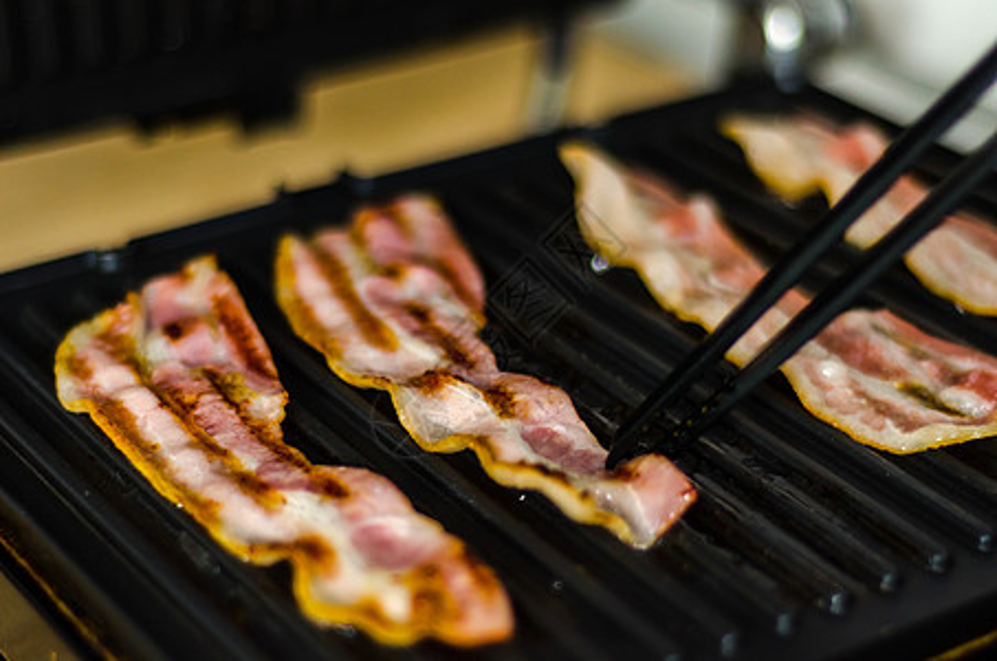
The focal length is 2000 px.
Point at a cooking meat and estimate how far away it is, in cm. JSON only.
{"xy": [263, 483], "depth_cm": 56.4}
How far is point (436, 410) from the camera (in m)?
0.594
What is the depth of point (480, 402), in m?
0.597
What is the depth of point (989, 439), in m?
0.603
